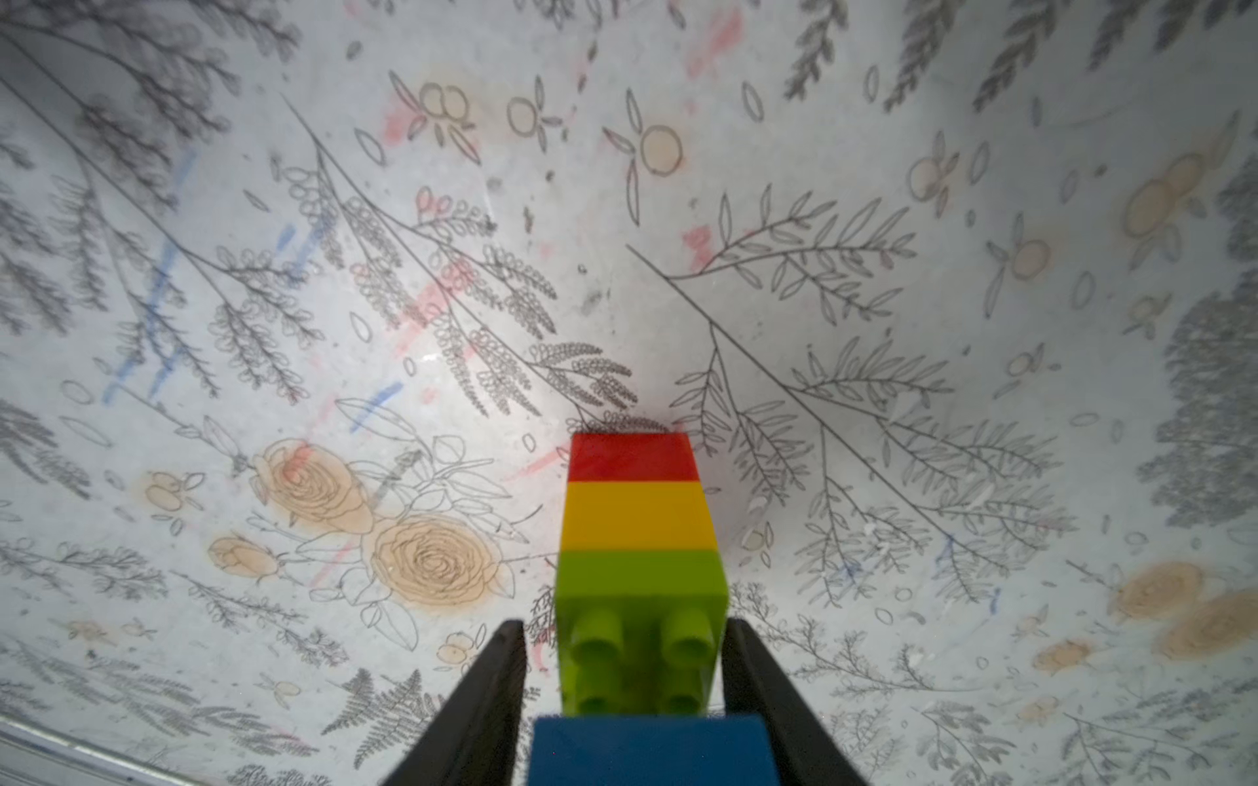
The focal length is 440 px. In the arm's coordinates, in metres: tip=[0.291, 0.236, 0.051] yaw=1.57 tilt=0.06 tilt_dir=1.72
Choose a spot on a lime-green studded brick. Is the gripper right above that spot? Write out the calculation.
Lime-green studded brick: at (639, 578)
Where the gripper would land: (625, 643)
Error right in the picture ≈ 0.002 m
Error up in the picture ≈ 0.023 m
Picture right, in the arm's axes = (cos(yaw), sin(yaw)) = (cos(1.57), sin(1.57)) = (0.001, 1.000)
Picture up, in the arm's axes = (-sin(yaw), cos(yaw)) = (-1.000, 0.001)
Move = error right × picture right + error up × picture up = 0.002 × (0.001, 1.000) + 0.023 × (-1.000, 0.001) = (-0.023, 0.002) m
New position = tip + move = (0.291, 0.236) + (-0.023, 0.002) = (0.268, 0.238) m
Length of the move = √((-0.023)² + 0.002²) = 0.023 m
Lined up (within 0.02 m)? 0.023 ≥ 0.02, so no
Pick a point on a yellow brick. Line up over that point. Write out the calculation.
Yellow brick: at (636, 515)
Where the gripper would land: (625, 643)
Error right in the picture ≈ 0.003 m
Error up in the picture ≈ 0.024 m
Picture right, in the arm's axes = (cos(yaw), sin(yaw)) = (cos(1.57), sin(1.57)) = (0.001, 1.000)
Picture up, in the arm's axes = (-sin(yaw), cos(yaw)) = (-1.000, 0.001)
Move = error right × picture right + error up × picture up = 0.003 × (0.001, 1.000) + 0.024 × (-1.000, 0.001) = (-0.024, 0.003) m
New position = tip + move = (0.291, 0.236) + (-0.024, 0.003) = (0.267, 0.239) m
Length of the move = √((-0.024)² + 0.003²) = 0.024 m
Lined up before the move (within 0.02 m)? 0.024 ≥ 0.02, so no
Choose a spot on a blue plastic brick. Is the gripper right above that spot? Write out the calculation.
Blue plastic brick: at (654, 752)
Where the gripper would land: (625, 643)
Error right in the picture ≈ 0.002 m
Error up in the picture ≈ 0.024 m (as if seen from straight overhead; perspective puts the point's pixel below the landing spot)
Picture right, in the arm's axes = (cos(yaw), sin(yaw)) = (cos(1.57), sin(1.57)) = (0.001, 1.000)
Picture up, in the arm's axes = (-sin(yaw), cos(yaw)) = (-1.000, 0.001)
Move = error right × picture right + error up × picture up = 0.002 × (0.001, 1.000) + 0.024 × (-1.000, 0.001) = (-0.024, 0.002) m
New position = tip + move = (0.291, 0.236) + (-0.024, 0.002) = (0.267, 0.238) m
Length of the move = √((-0.024)² + 0.002²) = 0.024 m
Lined up (within 0.02 m)? 0.024 ≥ 0.02, so no
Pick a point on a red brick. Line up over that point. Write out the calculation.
Red brick: at (629, 457)
Where the gripper would land: (625, 643)
Error right in the picture ≈ 0.003 m
Error up in the picture ≈ 0.026 m
Picture right, in the arm's axes = (cos(yaw), sin(yaw)) = (cos(1.57), sin(1.57)) = (0.001, 1.000)
Picture up, in the arm's axes = (-sin(yaw), cos(yaw)) = (-1.000, 0.001)
Move = error right × picture right + error up × picture up = 0.003 × (0.001, 1.000) + 0.026 × (-1.000, 0.001) = (-0.026, 0.003) m
New position = tip + move = (0.291, 0.236) + (-0.026, 0.003) = (0.265, 0.239) m
Length of the move = √((-0.026)² + 0.003²) = 0.026 m
Lined up before the move (within 0.02 m)? 0.026 ≥ 0.02, so no
